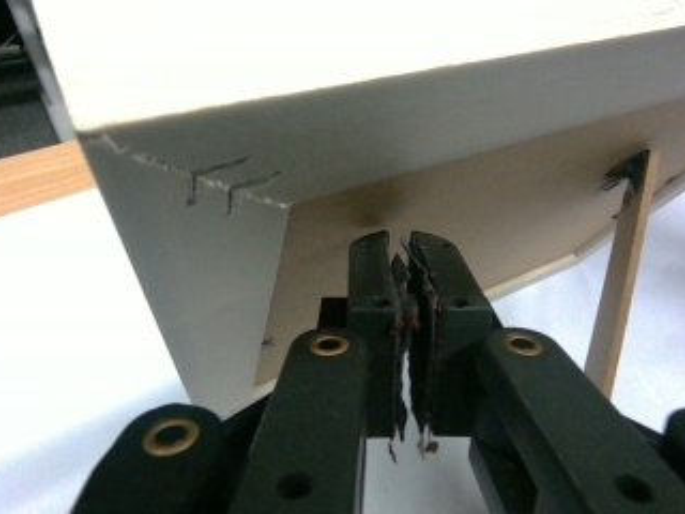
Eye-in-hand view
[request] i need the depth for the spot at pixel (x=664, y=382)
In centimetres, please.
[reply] 24.6 centimetres
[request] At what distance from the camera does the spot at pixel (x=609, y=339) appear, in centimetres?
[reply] 14.8 centimetres
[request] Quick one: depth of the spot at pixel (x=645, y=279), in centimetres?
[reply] 29.8 centimetres
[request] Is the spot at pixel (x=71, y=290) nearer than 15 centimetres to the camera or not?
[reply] no
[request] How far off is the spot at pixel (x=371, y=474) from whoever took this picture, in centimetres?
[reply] 20.5 centimetres
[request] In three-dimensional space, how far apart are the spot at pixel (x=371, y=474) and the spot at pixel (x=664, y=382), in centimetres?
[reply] 17.0 centimetres
